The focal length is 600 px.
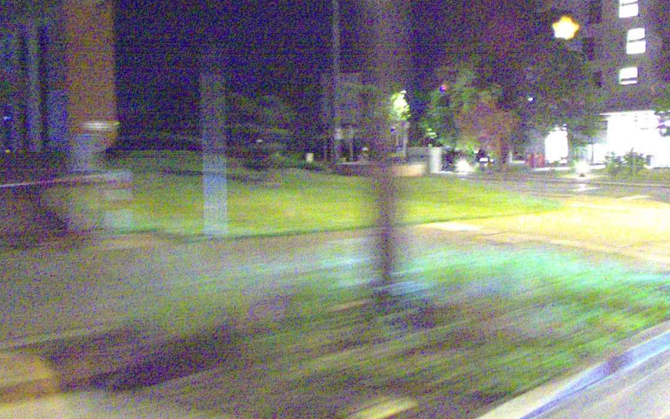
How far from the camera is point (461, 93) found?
126 feet

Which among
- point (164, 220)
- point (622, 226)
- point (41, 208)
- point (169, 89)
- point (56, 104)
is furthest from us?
point (169, 89)

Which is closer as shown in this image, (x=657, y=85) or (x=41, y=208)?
(x=41, y=208)

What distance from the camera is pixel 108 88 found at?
4122cm

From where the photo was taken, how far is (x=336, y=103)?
101 ft

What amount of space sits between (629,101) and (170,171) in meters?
40.8

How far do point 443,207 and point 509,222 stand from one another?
1978 mm

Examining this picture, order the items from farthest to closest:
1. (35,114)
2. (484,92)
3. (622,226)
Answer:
(35,114), (484,92), (622,226)

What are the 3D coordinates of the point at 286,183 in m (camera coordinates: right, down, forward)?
(-1.30, -0.70, 16.24)

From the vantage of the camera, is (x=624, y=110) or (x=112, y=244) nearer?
(x=112, y=244)

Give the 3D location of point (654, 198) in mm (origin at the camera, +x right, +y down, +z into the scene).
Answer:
(11948, -413, 22404)

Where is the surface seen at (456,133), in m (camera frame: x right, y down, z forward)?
(8.47, -5.12, 41.41)

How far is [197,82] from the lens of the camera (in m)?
70.0

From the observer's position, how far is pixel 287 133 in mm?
16332

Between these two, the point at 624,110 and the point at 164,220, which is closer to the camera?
the point at 164,220

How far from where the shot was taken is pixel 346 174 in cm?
1924

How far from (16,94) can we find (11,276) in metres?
50.7

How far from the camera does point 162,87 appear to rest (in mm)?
78208

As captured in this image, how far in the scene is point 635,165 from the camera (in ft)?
123

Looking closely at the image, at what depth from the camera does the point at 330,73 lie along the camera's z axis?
30953 mm

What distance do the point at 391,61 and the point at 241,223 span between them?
6.44m

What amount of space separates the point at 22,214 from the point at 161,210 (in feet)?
7.80

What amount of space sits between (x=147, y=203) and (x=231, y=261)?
4936 millimetres
